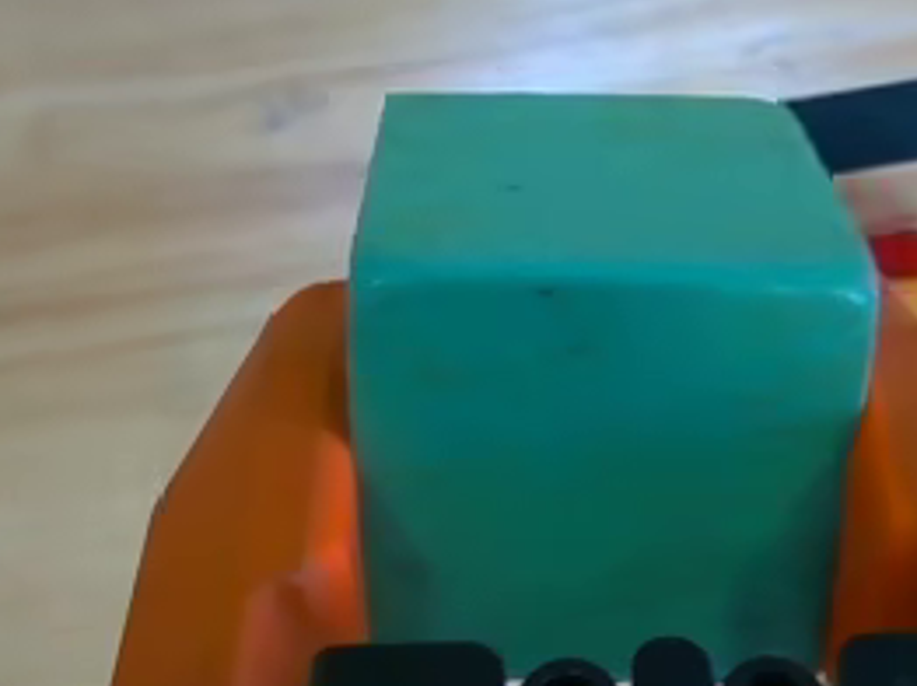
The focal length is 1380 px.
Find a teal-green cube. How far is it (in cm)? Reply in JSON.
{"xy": [610, 288], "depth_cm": 10.5}
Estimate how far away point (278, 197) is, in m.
0.314
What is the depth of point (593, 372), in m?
0.109
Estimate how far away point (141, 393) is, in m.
0.327
